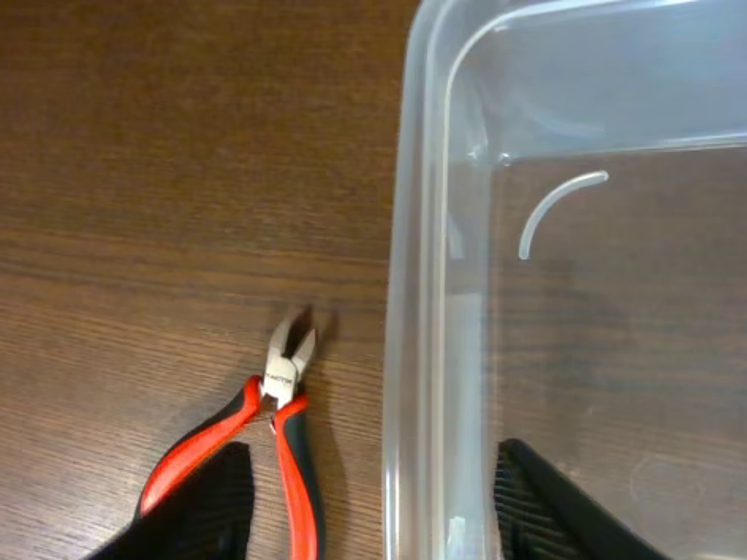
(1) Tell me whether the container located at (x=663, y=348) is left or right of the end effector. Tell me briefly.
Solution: right
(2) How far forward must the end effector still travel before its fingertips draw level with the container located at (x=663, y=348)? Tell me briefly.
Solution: Around 7.0 centimeters forward.
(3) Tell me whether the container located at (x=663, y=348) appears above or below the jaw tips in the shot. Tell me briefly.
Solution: The container located at (x=663, y=348) appears above the jaw tips in the shot.
